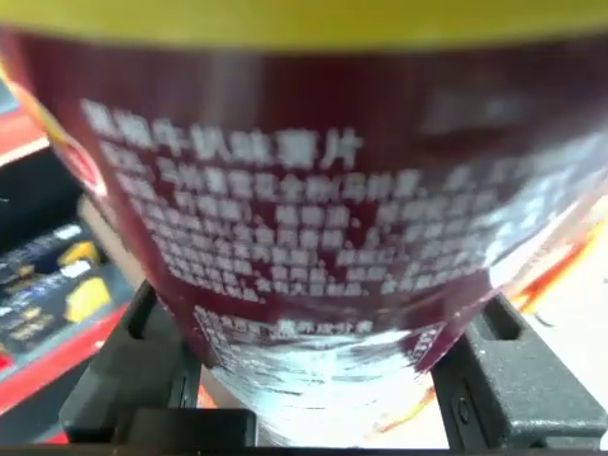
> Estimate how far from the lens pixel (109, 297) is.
The distance from the camera to pixel (109, 297) is 71cm.
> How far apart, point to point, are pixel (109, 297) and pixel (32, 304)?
Measured point to point, pixel (109, 297) and pixel (32, 304) are 13cm apart.
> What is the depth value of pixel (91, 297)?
Pixel (91, 297) sits 68cm from the camera.
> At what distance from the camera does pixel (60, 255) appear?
Relative to the camera, pixel (60, 255) sits at a depth of 66cm.
